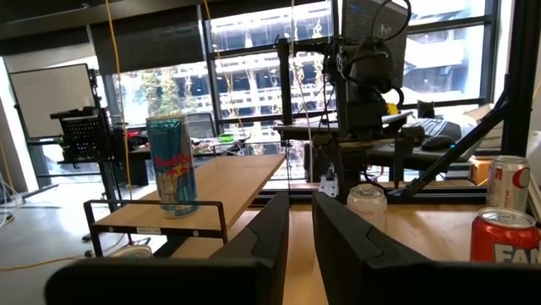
Q1. which direction should the robot hand go, and how much, to face the can located at column 504, row 230 straight on
[centimetres]
A1. 26.3 cm to the right, 13.7 cm down

Q2. From the tips of the fingers, how far forward along the approach axis is the can located at column 504, row 230, in centimetres?
A2. 17.5 cm

